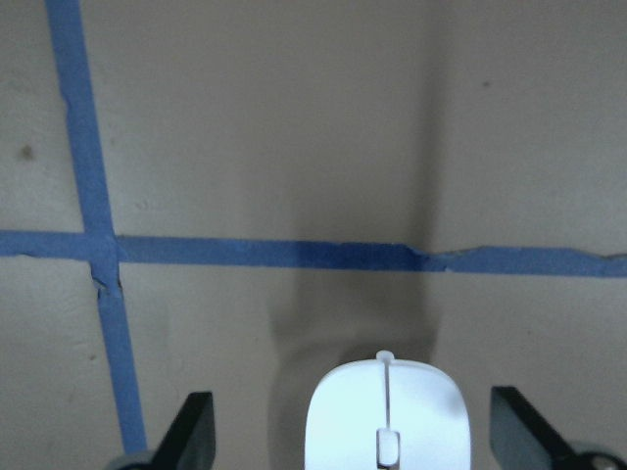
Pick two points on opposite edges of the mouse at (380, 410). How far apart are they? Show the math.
True size ≈ 5.2 cm
Opposite edges: (309, 410), (465, 410)
Size in the image = 465 - 309 = 156 px
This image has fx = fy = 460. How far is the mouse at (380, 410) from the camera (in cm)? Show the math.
Distance = focal length * true size / size in the image = 460 * 5.2 / 156 = 15.3 cm
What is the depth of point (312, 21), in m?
0.127
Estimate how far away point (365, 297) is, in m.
0.157
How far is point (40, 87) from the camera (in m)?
0.137
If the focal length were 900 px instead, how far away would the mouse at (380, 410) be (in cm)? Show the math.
Distance = focal length * true size / size in the image = 900 * 5.2 / 156 = 30.0 cm
